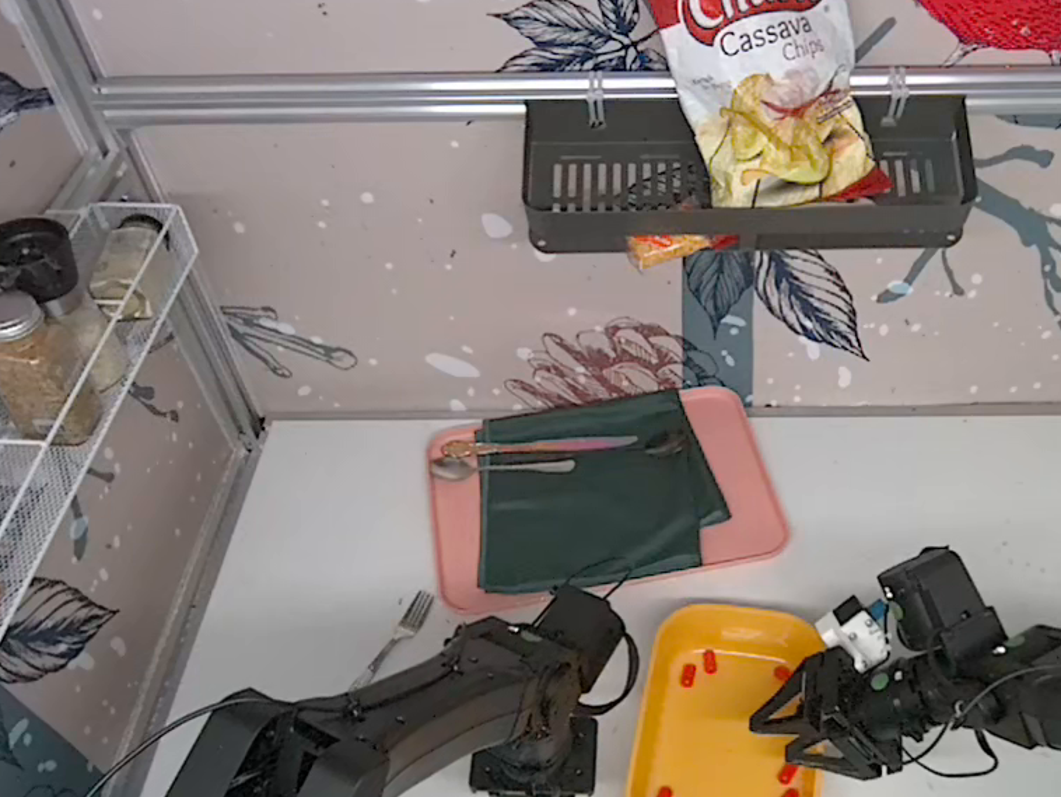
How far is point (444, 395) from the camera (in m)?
1.26
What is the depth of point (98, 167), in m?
0.96
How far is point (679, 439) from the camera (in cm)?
118.6
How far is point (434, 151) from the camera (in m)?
1.03
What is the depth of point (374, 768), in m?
0.48
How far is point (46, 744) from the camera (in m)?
0.91
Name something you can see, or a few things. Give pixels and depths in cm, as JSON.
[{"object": "small silver spoon", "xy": [447, 465], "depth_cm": 116.2}, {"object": "silver lid spice jar", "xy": [38, 387], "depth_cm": 73.6}, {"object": "black lid spice jar", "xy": [23, 255], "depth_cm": 74.6}, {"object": "pink plastic tray", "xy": [728, 426], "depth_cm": 121.6}, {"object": "long gold colourful spoon", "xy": [452, 448], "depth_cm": 119.2}, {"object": "white wire spice rack", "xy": [65, 327], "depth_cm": 77.1}]
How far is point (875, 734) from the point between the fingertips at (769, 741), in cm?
10.8
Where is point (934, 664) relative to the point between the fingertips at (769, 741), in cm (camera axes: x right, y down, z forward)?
10.6, -8.9, -14.0
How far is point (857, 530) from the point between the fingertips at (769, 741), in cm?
31.9
